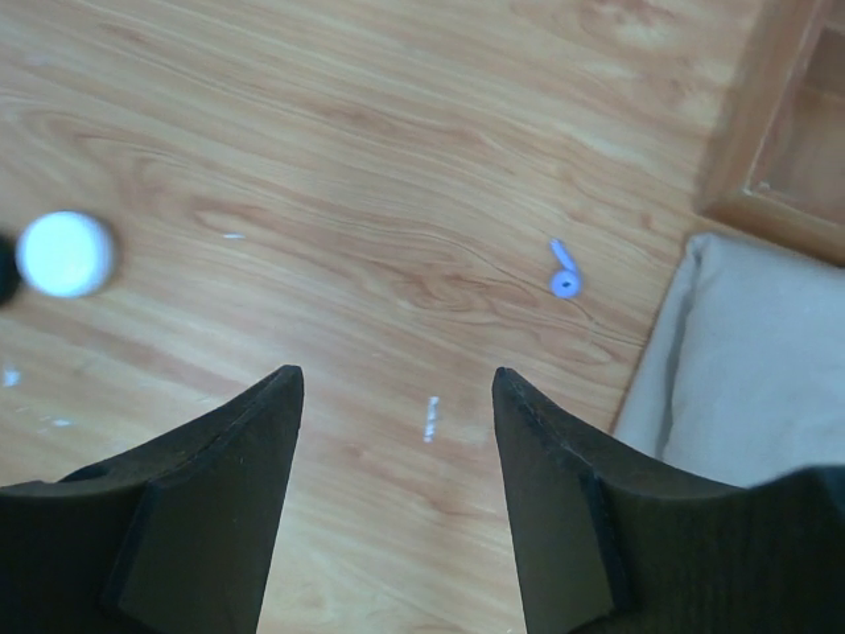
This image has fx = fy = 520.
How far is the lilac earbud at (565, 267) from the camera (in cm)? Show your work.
Real span: about 2.6 cm
Edges: (565, 298), (566, 251)
Span in the image = sqrt((566 - 565)^2 + (298 - 251)^2) = 47 px
Depth = focal length * real span / span in the image = 520 * 2.6 / 47 = 28.8 cm
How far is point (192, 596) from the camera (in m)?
0.078
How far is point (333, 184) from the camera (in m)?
0.299
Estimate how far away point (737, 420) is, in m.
0.258
